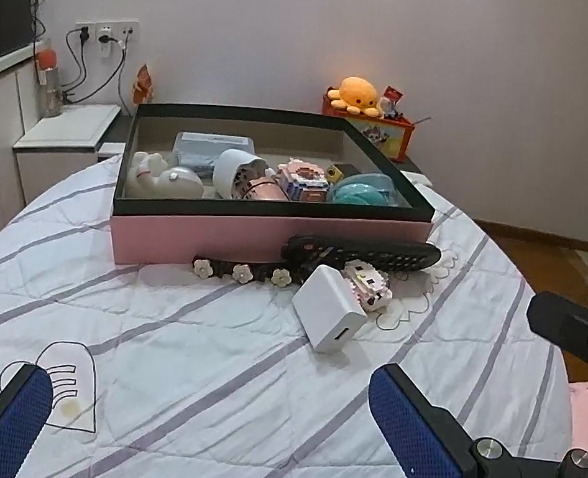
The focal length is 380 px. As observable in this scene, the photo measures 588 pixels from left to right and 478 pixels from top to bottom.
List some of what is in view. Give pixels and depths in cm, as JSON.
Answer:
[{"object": "pink box", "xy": [266, 239], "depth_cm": 30.2}, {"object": "table", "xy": [217, 470], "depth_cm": 17.0}, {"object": "black remote", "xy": [366, 255], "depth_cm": 30.8}, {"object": "white charger block", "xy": [329, 317], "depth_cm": 24.8}]

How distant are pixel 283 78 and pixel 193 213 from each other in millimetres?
1289

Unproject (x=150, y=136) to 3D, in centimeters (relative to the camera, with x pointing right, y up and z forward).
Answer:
(-17.5, 13.0, 44.2)

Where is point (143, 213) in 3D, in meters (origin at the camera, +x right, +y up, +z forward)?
(-0.108, 0.019, 0.262)

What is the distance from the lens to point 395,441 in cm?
9.3

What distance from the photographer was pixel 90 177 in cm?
37.1

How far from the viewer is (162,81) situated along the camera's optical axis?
1.32 meters

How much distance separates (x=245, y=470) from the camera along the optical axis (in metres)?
0.17

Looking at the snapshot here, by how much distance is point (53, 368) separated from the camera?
0.19m

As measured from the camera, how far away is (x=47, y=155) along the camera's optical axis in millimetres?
1011

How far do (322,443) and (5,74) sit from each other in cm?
126.6

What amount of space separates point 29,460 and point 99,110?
4.623 feet

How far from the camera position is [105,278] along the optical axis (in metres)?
0.26

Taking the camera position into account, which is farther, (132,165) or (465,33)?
(465,33)

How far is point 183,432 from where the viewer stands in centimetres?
18.2

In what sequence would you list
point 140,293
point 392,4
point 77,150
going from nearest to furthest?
point 140,293, point 77,150, point 392,4

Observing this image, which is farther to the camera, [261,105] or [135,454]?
[261,105]

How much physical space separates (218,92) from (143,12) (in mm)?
430
